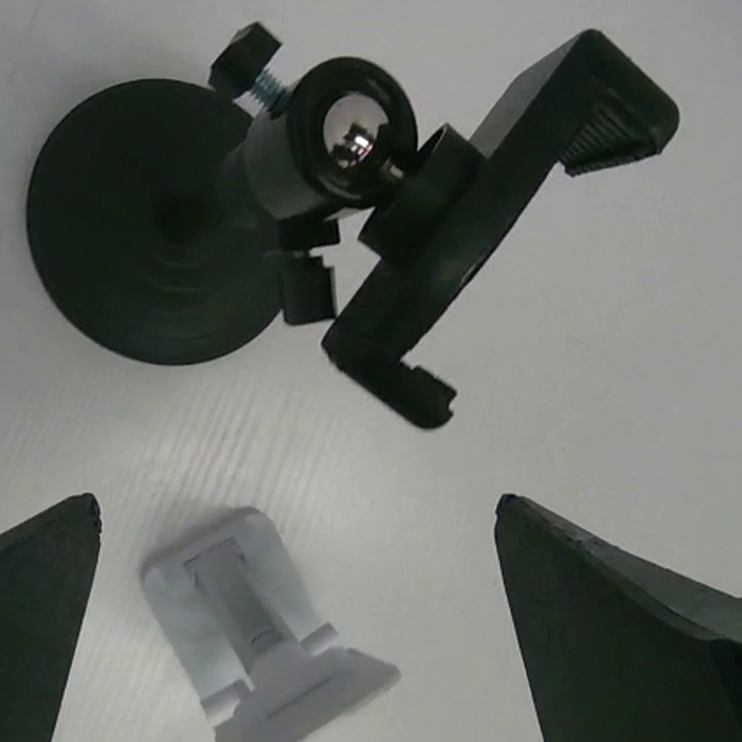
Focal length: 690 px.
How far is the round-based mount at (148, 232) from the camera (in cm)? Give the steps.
Real size ≈ 11.0 cm
Edge pixels: (123, 85), (171, 364)
Size in the image = √((171 − 123)² + (364 − 85)²) = 283 px
Distance = focal length × real size ÷ size in the image = 690 × 11.0 ÷ 283 = 26.8 cm
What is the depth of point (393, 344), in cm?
12.7
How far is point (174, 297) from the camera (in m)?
0.283
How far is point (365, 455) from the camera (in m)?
0.336
